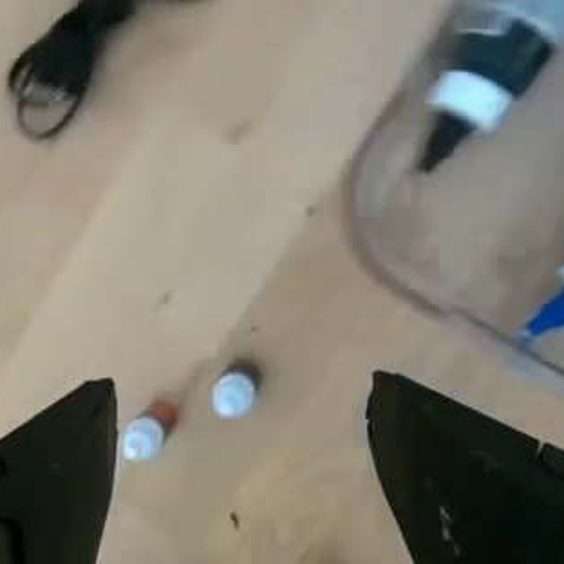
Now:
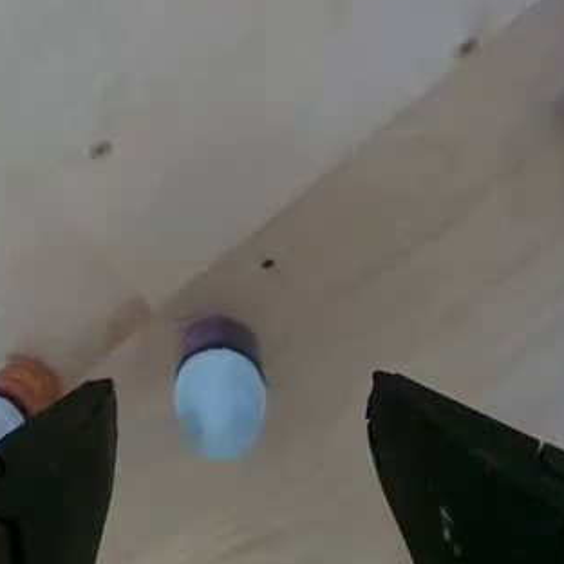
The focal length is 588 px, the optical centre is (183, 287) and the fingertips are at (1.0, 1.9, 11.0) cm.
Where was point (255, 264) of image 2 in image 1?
[249, 330]
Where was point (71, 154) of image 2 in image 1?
[153, 304]
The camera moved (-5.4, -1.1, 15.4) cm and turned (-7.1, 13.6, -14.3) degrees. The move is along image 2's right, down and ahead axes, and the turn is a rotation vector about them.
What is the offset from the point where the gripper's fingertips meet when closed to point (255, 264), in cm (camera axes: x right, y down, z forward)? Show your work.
Same point in image 1: (249, 330)
Lens distortion: small
Corrected for the turn = (249, 330) rotated by (7.1, -13.6, 14.3) degrees = (106, 255)
Parallax in x = 106 − 255 = -149 px
Pixels from centre = 106 − 183 = -77 px
Depth = (focal length × move right − pixels from centre × move ahead) ÷ parallax = (588 × (-5.4) − (-77) × 15.4) ÷ (-149) = (-3175.2 − (-1185.8)) ÷ (-149) = -1989.4 ÷ (-149) = 13.4 cm
Right of the camera = (x − centre x) × depth ÷ focal length = (255 − 183) × 13.4 ÷ 588 = 1.6 cm
Down from the camera = (y − centre y) × depth ÷ focal length = (264 − 287) × 13.4 ÷ 588 = -0.5 cm
From the fingertips = (right, down, depth) − fingertips = (1.6, -0.5, 13.4) − (1.0, 1.9, 11.0) = (0.6, -2.4, 2.4) cm
Between the fingers? no
